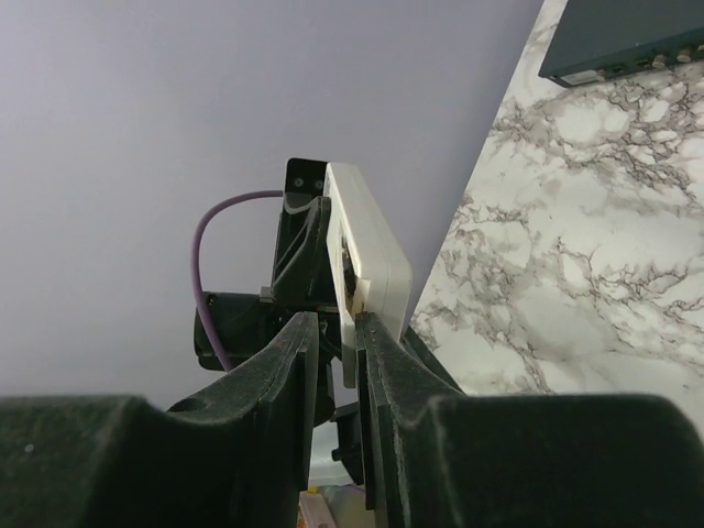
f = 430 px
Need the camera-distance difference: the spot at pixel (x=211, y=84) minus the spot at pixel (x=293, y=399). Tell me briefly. 51.3 centimeters behind.
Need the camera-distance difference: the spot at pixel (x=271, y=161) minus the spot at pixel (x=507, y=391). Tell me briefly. 18.9 centimeters behind.
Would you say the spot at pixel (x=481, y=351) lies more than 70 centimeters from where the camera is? No.
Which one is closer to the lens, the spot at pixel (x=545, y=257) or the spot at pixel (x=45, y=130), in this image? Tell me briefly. The spot at pixel (x=545, y=257), by the look of it.
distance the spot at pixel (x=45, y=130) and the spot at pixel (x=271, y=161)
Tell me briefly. Best guess: 30.6 centimeters.
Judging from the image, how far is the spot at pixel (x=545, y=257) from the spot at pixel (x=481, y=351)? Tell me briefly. Close to 14.0 centimeters.
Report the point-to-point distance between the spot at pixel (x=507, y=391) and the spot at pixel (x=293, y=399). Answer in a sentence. The distance is about 42.9 centimeters.
